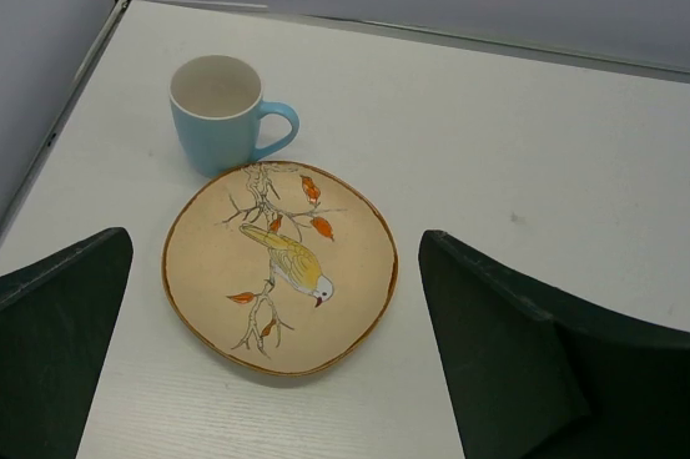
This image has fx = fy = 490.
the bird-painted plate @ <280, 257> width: 8 inches
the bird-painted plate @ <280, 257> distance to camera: 17 inches
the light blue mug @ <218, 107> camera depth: 18 inches
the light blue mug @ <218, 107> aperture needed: 3 inches
